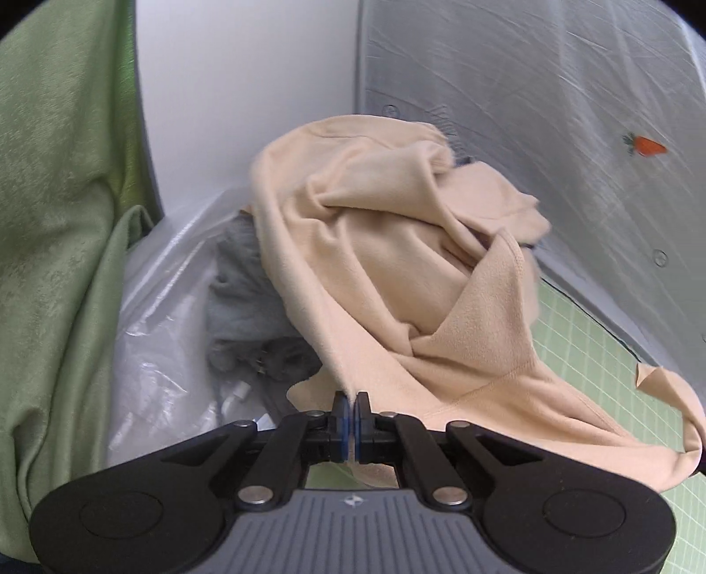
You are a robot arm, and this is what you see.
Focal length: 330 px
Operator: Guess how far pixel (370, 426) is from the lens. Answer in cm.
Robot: 10.6 cm
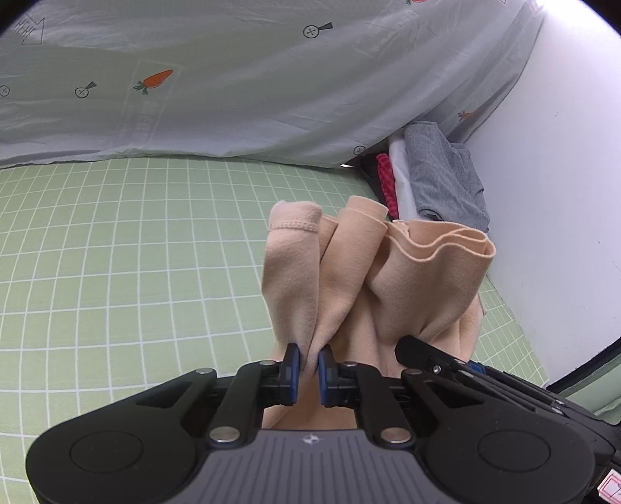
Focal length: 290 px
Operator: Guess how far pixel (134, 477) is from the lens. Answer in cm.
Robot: 4.1 cm
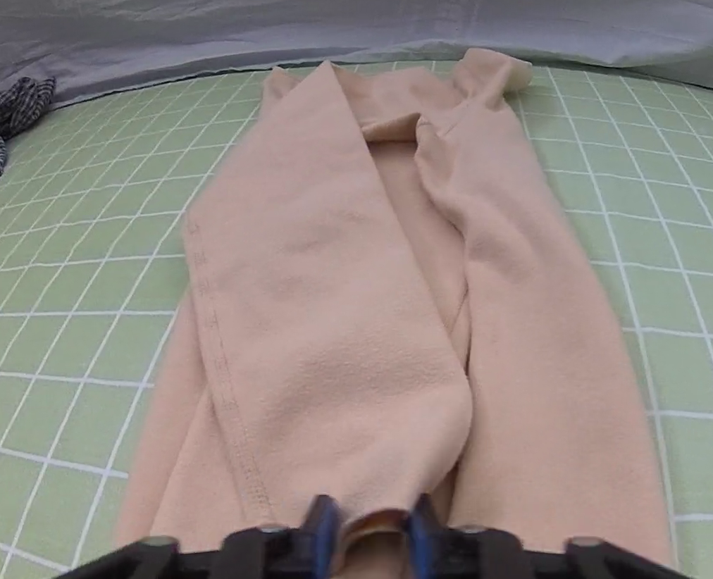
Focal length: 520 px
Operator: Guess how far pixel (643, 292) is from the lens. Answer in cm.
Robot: 23.9 cm
